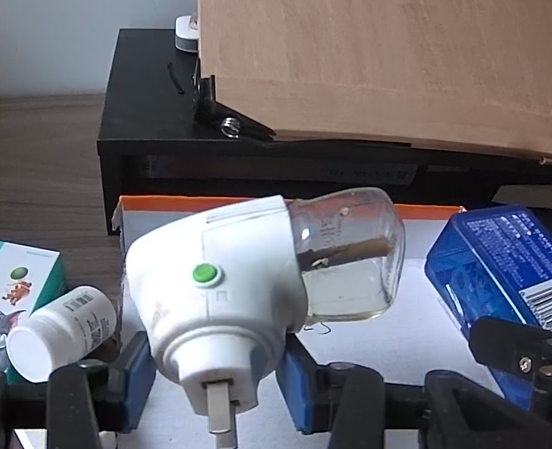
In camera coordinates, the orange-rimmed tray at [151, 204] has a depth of 25 centimeters.
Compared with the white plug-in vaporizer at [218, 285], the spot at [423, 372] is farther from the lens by 13 centimeters.
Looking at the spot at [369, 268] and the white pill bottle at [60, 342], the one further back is the white pill bottle at [60, 342].
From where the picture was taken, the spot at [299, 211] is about 15 centimeters away.
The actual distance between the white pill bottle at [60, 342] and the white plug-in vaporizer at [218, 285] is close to 10 centimeters.
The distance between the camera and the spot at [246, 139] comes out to 26 centimeters.
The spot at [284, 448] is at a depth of 21 centimeters.
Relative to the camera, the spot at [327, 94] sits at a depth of 27 centimeters.
